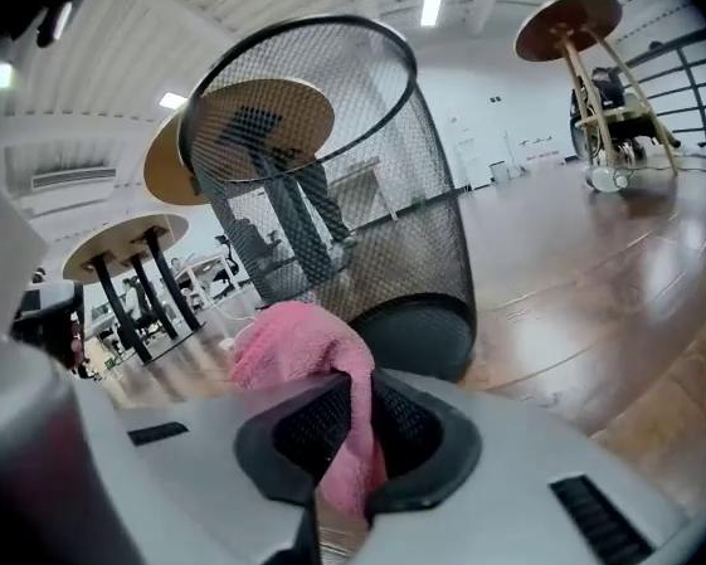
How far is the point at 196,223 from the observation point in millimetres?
3627

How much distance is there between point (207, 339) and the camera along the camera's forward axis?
0.742 meters

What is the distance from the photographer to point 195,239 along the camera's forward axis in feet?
12.390

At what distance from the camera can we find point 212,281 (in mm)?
3068

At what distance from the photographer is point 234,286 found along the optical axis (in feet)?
11.262

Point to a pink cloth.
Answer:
(296, 342)

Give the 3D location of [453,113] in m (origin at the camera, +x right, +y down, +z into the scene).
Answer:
(1.630, -2.764, 2.183)

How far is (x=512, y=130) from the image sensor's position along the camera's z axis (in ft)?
6.456

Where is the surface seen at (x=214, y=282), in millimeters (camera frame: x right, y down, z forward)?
(-2754, 21, 3301)

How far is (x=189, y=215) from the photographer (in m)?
3.579

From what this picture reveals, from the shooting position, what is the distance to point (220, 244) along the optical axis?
3.383 meters
